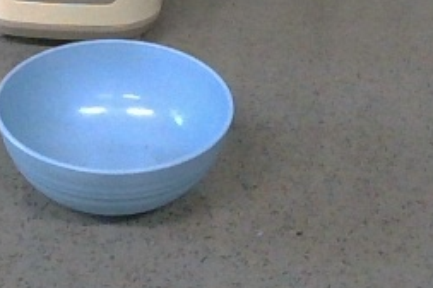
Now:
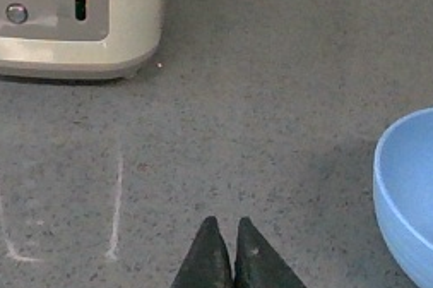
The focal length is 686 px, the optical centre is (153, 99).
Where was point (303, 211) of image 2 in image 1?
[286, 136]
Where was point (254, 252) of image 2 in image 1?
on the gripper
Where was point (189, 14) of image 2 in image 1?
out of view
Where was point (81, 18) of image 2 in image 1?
out of view
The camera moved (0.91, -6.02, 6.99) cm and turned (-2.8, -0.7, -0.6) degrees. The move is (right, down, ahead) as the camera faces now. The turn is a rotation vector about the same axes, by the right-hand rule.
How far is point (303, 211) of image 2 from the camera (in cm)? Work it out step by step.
In image 1: (286, 136)
Lens distortion: small
Without the rotation = (286, 136) rotated by (2.8, 0.7, 0.6) degrees = (294, 104)
Parallax in y = 104 − 211 = -107 px
Pixels from centre = 104 − 99 = 5 px
Depth = (focal length × move down − pixels from centre × move ahead) ÷ parallax = (686 × (-6.02) − 5 × 6.99) ÷ (-107) = (-4129.72 − 34.95) ÷ (-107) = -4164.67 ÷ (-107) = 38.9 cm
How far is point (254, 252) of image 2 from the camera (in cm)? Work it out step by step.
In image 1: it moves with the camera, so can't triangulate
Depth ≈ 8.9 cm
